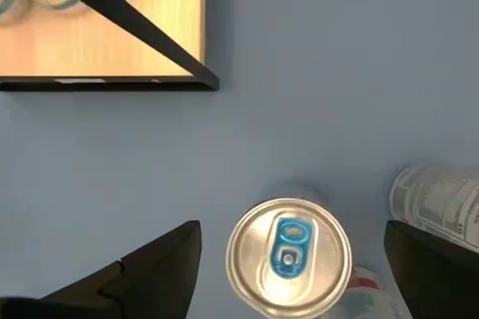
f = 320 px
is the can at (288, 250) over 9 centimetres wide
No.
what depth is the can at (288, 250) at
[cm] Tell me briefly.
Its depth is about 11.9 centimetres.
